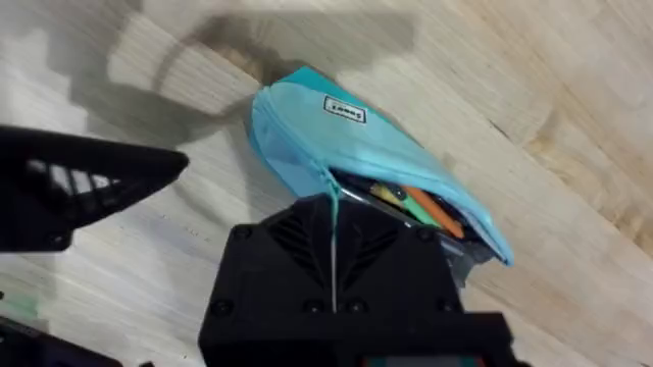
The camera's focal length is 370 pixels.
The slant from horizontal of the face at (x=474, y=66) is 0°.
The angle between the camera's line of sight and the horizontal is 70°.
